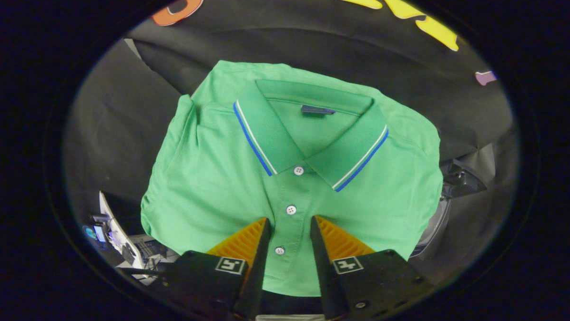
1. the depth at the folded green polo shirt at (222,177)?
0.134 m
2. Depth reading at pixel (220,116)?
0.148 m
3. What's the as-the-crow-flies distance from the folded green polo shirt at (222,177) to pixel (210,203)?
0.033 m
4. Estimate how far pixel (251,190) lies from pixel (220,116) in the physical scene.
0.095 m
5. Camera-to-pixel (210,203) range?
0.132 m
6. Pixel (192,130): more than 0.1 m from the lens or not?
Yep
7. Estimate the real-world distance between pixel (172,214) and pixel (391,215).
0.244 m
8. Please compute the straight-line distance between pixel (192,130) and pixel (417,150).
0.265 m
